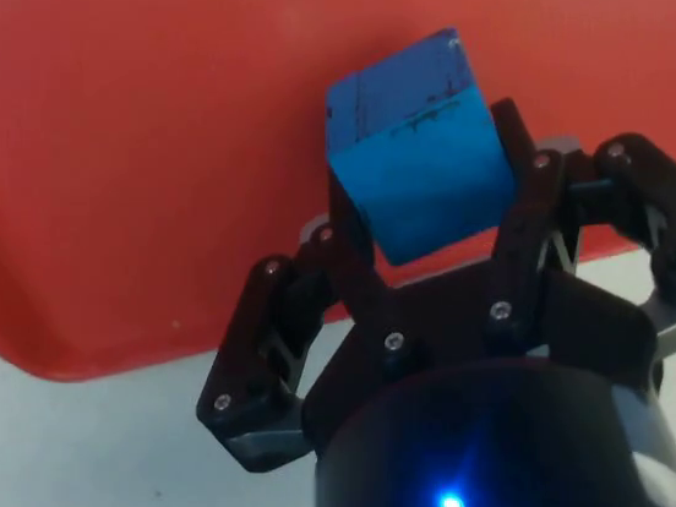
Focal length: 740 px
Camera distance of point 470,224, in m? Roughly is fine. Approximately 0.21 m
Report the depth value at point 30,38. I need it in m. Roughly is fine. Approximately 0.28 m
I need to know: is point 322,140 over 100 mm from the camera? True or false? True
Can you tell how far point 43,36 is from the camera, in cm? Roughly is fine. Approximately 28 cm
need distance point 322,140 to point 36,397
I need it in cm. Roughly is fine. Approximately 20 cm
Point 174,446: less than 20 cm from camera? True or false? False
